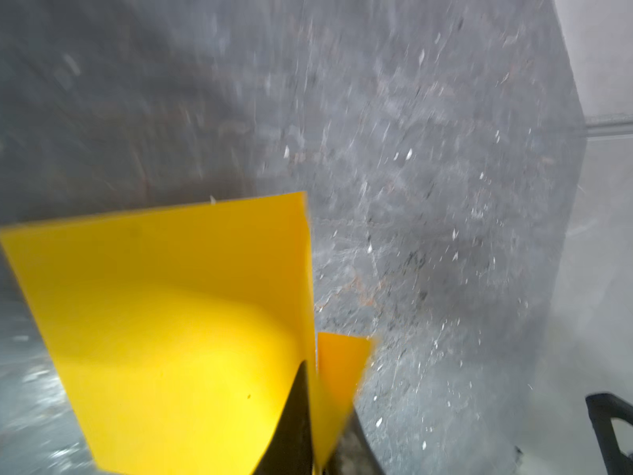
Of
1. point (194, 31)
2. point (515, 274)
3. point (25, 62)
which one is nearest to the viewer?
point (25, 62)

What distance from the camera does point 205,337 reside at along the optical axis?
0.130 m

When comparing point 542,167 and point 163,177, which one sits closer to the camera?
point 163,177

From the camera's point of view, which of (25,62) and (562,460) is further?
(562,460)

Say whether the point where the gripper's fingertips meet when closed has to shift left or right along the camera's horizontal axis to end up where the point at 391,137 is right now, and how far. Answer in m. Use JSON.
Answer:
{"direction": "right", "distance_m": 0.055}

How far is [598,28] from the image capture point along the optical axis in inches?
15.41

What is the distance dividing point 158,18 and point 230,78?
1.25 inches

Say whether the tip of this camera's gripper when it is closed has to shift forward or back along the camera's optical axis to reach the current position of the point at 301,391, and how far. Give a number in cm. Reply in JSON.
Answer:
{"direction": "back", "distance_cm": 1.9}

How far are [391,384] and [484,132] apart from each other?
25.6 cm

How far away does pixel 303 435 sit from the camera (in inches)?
2.53

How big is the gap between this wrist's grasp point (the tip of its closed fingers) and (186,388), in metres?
0.072

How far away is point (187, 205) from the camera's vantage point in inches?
4.70

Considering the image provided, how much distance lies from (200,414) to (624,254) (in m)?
0.830

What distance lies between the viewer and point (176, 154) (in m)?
0.113

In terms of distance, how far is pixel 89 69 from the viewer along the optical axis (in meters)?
0.093

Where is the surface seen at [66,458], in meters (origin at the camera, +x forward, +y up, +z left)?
(0.111, -0.082, 0.100)

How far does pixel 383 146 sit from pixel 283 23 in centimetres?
9.6

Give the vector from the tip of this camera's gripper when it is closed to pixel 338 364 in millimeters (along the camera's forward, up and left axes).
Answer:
(97, -38, -16)

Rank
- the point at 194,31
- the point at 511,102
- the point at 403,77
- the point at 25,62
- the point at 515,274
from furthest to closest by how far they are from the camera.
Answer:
the point at 515,274, the point at 511,102, the point at 403,77, the point at 194,31, the point at 25,62

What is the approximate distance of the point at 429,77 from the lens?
207 mm

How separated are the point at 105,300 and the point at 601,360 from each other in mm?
851

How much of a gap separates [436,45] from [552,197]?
43.7cm

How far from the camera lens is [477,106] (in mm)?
260

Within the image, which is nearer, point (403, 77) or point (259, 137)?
point (259, 137)

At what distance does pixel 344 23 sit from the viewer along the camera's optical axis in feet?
0.497

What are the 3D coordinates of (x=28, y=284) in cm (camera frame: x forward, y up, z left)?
(9.4, -1.5, 10.0)

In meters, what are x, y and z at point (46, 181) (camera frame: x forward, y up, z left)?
(0.092, 0.018, 0.094)
